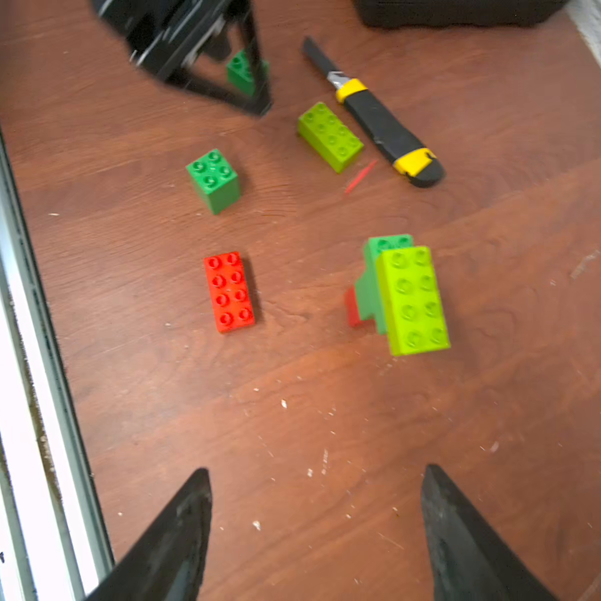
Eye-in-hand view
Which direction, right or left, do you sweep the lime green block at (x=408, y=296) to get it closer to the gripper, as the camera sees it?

left

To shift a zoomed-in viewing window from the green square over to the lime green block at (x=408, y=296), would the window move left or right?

right

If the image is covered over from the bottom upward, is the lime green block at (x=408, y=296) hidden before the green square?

yes

